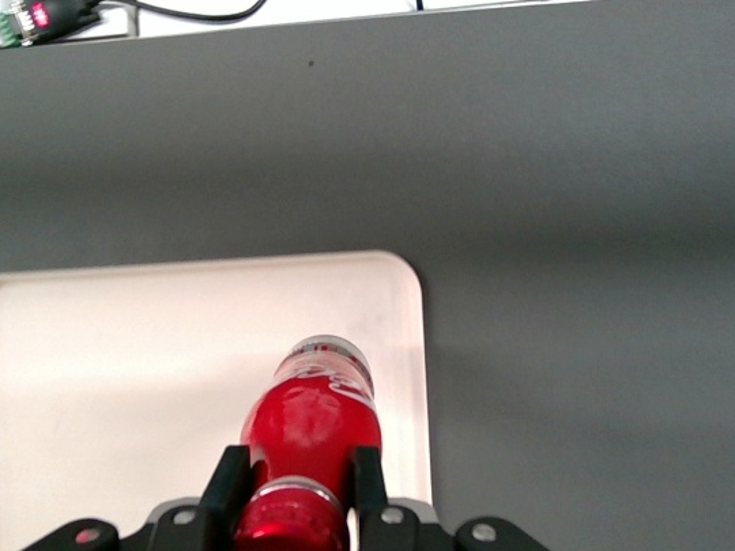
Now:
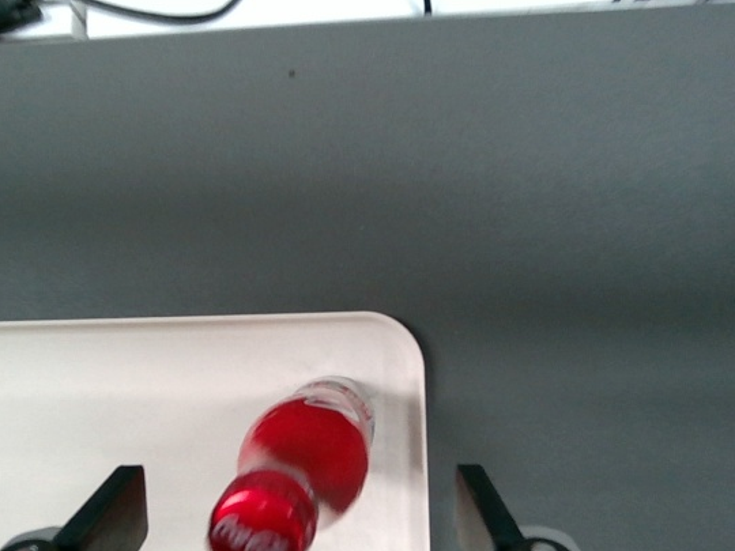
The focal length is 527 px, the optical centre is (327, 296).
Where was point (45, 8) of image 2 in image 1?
[104, 13]
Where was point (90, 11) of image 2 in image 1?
[141, 14]
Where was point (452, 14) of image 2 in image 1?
[440, 9]
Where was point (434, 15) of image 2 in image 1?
[425, 11]
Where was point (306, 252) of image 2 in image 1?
[327, 207]
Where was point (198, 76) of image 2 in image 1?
[234, 67]
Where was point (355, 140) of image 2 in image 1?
[363, 117]
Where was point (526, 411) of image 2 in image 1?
[500, 326]
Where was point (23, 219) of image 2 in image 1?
[99, 188]
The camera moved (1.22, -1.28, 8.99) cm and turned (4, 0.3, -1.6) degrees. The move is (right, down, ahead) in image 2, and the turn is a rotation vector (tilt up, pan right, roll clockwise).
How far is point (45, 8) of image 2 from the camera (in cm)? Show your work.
In image 1: (104, 13)
Lens distortion: small
Corrected for the turn = (104, 13) rotated by (-4, -0.3, 1.6) degrees = (116, 52)
Shift in x = 116 − 45 = 71 px
Pixels from centre = 116 − 327 = -211 px
Depth = (focal length × move right − pixels from centre × move ahead) ÷ shift = (527 × 1.22 − (-211) × 8.99) ÷ 71 = (642.94 − (-1896.89)) ÷ 71 = 2539.83 ÷ 71 = 35.8 cm
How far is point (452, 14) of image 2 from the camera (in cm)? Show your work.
In image 1: (440, 9)
Lens distortion: small
Corrected for the turn = (440, 9) rotated by (-4, -0.3, 1.6) degrees = (440, 58)
Shift in y = 58 − 14 = 44 px
Pixels from centre = 58 − 296 = -238 px
Depth = (focal length × move down − pixels from centre × move ahead) ÷ shift = (527 × (-1.28) − (-238) × 8.99) ÷ 44 = (-674.56 − (-2139.62)) ÷ 44 = 1465.06 ÷ 44 = 33.3 cm
